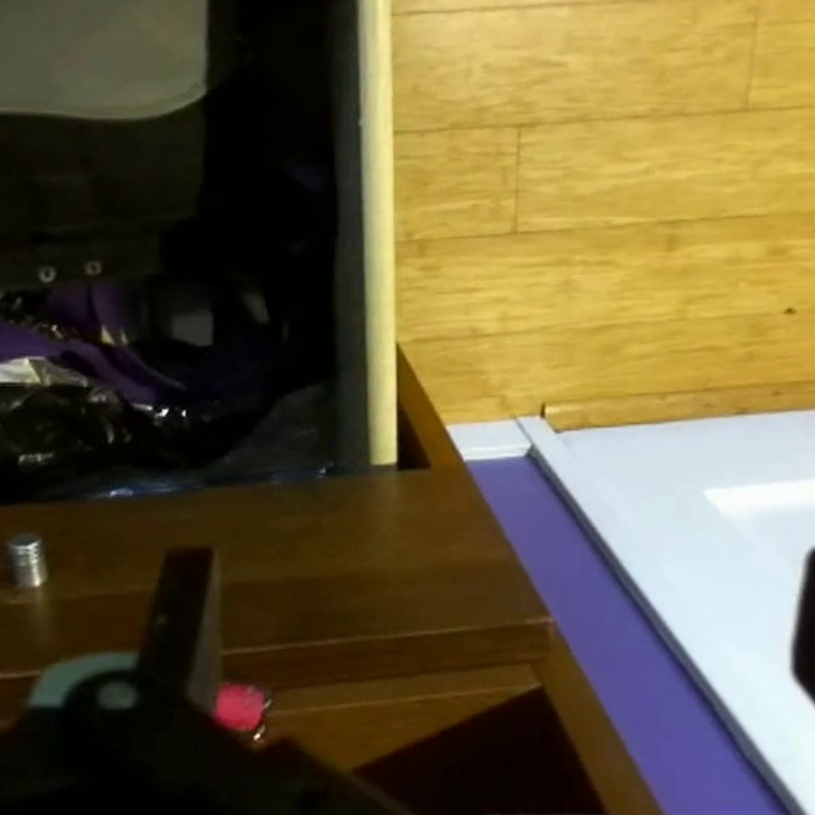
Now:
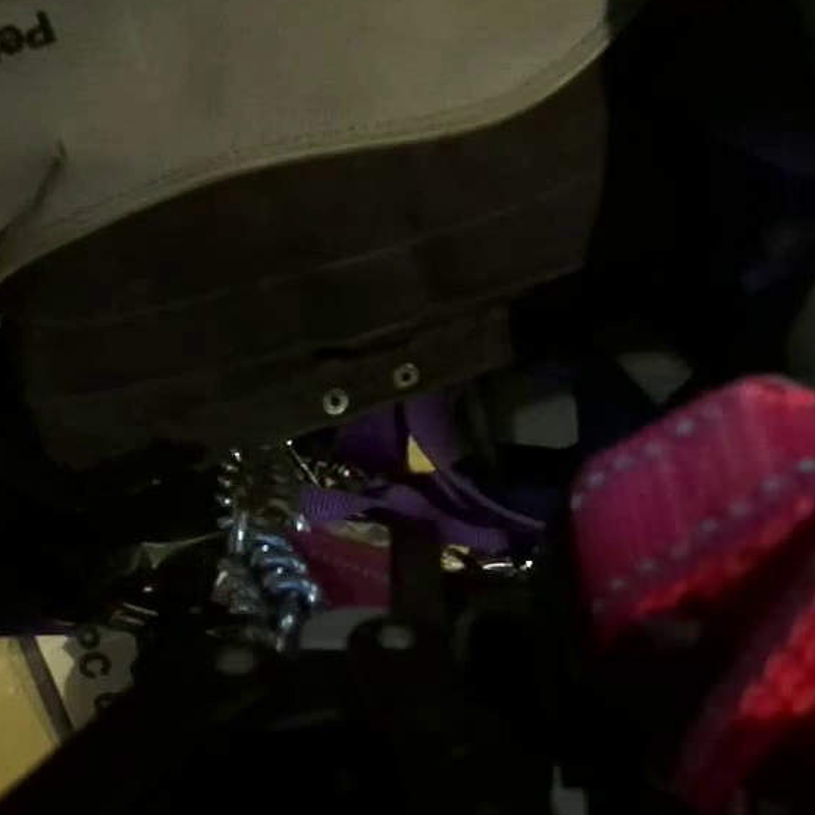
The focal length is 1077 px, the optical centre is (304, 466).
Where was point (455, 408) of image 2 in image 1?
[130, 302]
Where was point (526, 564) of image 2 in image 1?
[160, 410]
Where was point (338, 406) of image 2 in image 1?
[48, 276]
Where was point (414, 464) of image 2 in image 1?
[104, 337]
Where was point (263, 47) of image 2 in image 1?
[9, 50]
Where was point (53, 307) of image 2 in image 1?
out of view
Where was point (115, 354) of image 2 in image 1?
out of view
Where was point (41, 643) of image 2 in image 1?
out of view
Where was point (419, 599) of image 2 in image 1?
on the gripper
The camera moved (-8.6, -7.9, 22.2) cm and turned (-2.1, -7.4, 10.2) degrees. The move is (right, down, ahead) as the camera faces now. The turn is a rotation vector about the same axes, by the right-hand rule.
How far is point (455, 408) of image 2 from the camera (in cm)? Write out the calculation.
Match in image 1: (130, 302)
Lens distortion: small
Without the rotation = (130, 302) rotated by (2.1, 7.4, -10.2) degrees = (240, 285)
Shift in x = 240 - 455 = -215 px
Pixels from centre = 240 - 304 = -64 px
Depth = (focal length * move right - pixels from centre * move ahead) / shift = (1077 * (-8.6) - (-64) * 22.2) / (-215) = (-9262.2 - (-1420.8)) / (-215) = -7841.4 / (-215) = 36.5 cm
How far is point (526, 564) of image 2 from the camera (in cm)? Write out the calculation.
Match in image 1: (160, 410)
Lens distortion: small
Without the rotation = (160, 410) rotated by (2.1, 7.4, -10.2) degrees = (288, 385)
Shift in x = 288 - 526 = -238 px
Pixels from centre = 288 - 304 = -16 px
Depth = (focal length * move right - pixels from centre * move ahead) / shift = (1077 * (-8.6) - (-16) * 22.2) / (-238) = (-9262.2 - (-355.2)) / (-238) = -8907 / (-238) = 37.4 cm
